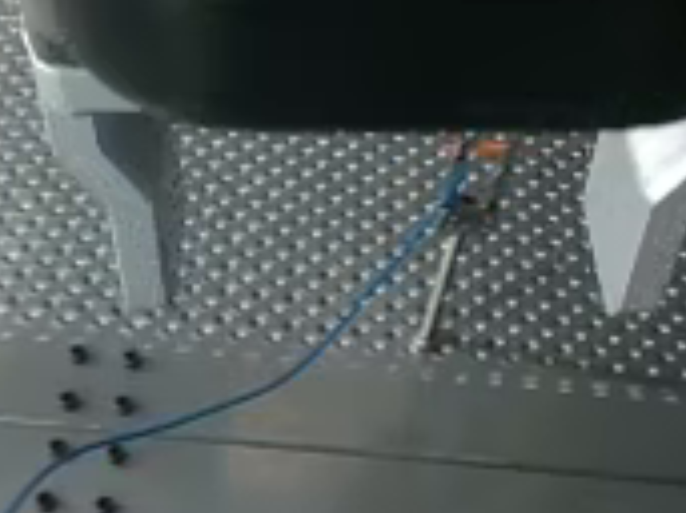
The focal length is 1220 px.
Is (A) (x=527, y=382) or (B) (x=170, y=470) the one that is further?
(A) (x=527, y=382)

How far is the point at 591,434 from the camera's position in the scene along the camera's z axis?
0.684m

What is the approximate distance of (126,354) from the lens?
0.682 metres

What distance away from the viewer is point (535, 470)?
66.5cm

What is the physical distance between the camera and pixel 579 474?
0.667 m

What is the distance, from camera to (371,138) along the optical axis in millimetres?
812

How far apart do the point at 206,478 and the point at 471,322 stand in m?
0.186

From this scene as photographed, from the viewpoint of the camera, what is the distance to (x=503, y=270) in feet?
2.464

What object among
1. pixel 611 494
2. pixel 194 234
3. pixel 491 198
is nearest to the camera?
pixel 491 198

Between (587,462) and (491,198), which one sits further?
(587,462)

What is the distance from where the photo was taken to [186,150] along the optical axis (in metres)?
0.787

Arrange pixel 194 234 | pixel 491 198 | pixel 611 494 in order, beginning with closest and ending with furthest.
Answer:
pixel 491 198
pixel 611 494
pixel 194 234

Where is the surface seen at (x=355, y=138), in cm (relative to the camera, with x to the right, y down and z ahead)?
(0.8, -7.9, 81.0)

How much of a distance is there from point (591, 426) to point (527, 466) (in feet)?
0.157

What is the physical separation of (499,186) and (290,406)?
0.566ft

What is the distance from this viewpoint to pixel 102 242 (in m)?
0.730

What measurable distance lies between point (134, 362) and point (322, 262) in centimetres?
13.3

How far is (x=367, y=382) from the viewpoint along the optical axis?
2.257ft

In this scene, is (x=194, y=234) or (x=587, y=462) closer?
(x=587, y=462)

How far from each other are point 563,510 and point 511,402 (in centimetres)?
6.9

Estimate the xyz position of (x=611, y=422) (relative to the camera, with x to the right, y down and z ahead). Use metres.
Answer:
(0.150, 0.093, 0.691)

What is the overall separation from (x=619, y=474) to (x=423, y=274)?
0.164 metres

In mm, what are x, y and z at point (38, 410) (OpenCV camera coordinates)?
(-164, 83, 653)
